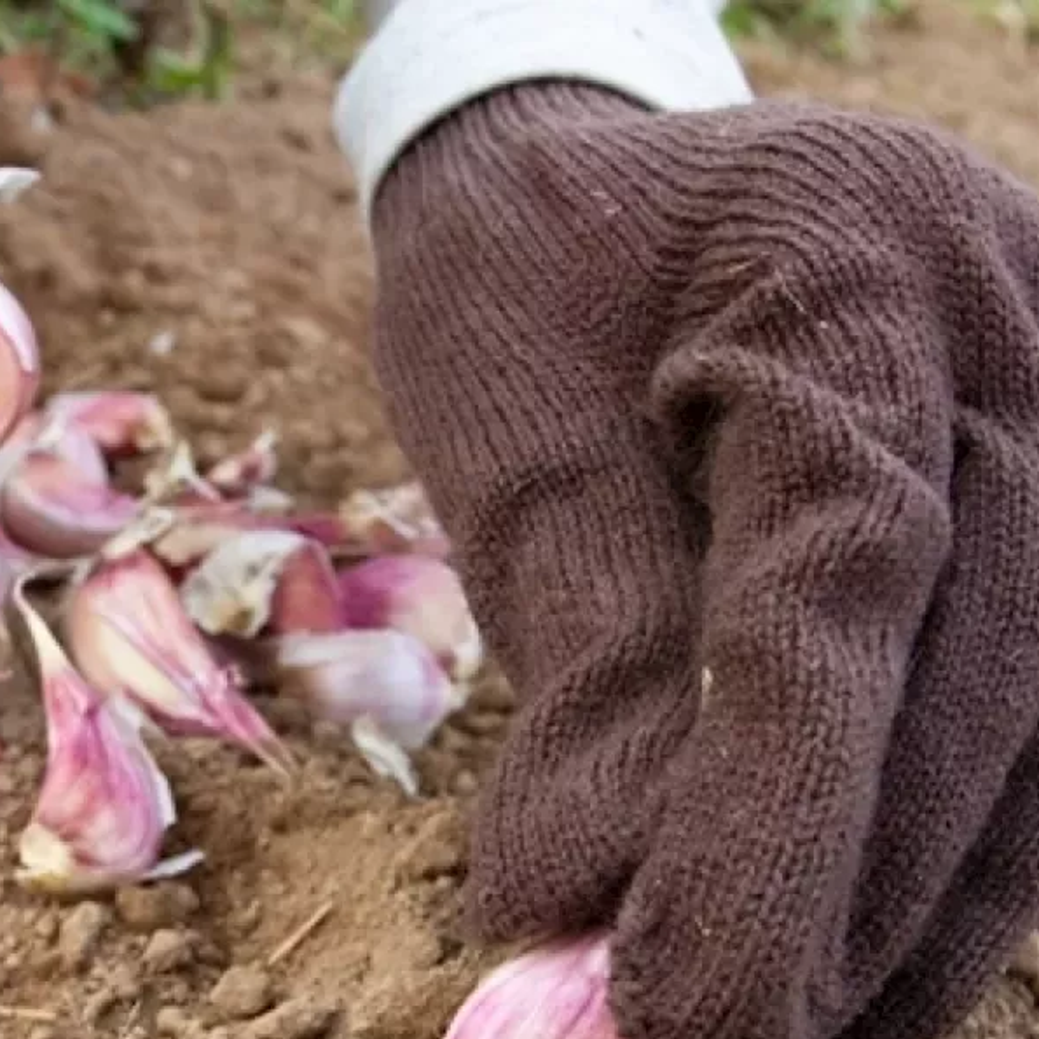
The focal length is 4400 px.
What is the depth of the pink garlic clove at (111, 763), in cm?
51.2
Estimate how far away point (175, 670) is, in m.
0.54
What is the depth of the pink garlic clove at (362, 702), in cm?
54.0
